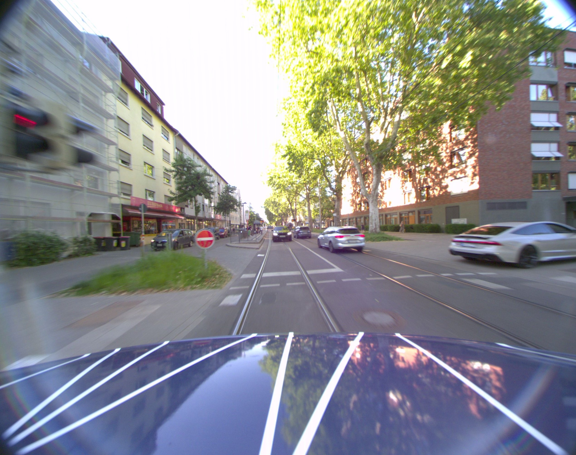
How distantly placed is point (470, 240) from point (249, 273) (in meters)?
7.76

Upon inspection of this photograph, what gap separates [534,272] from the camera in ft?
20.6

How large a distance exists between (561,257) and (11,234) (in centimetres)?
2131

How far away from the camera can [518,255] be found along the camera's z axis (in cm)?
615

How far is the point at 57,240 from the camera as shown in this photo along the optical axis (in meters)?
11.0

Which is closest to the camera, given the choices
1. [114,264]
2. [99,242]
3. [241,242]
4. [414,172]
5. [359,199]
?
[114,264]

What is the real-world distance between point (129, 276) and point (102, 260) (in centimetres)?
744

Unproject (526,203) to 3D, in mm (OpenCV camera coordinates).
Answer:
(23968, -2382, 20373)

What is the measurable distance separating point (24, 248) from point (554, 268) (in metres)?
20.6

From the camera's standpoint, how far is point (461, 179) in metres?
21.6

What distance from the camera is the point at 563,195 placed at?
20.7 meters

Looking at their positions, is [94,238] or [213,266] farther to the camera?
[94,238]

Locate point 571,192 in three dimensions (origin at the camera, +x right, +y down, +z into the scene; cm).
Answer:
(2912, -358, 2079)

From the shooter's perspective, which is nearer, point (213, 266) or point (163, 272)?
point (163, 272)

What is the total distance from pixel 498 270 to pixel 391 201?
99.2 feet

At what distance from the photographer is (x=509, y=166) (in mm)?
20130

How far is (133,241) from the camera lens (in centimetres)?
1811

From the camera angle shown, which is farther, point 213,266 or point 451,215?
point 451,215

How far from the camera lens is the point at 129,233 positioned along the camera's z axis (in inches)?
722

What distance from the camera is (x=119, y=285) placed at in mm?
5934

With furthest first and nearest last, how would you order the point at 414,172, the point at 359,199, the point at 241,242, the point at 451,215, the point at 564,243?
the point at 359,199, the point at 414,172, the point at 451,215, the point at 241,242, the point at 564,243

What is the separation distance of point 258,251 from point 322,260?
5.33m

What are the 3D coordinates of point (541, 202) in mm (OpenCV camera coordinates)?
(25646, -2488, 20498)
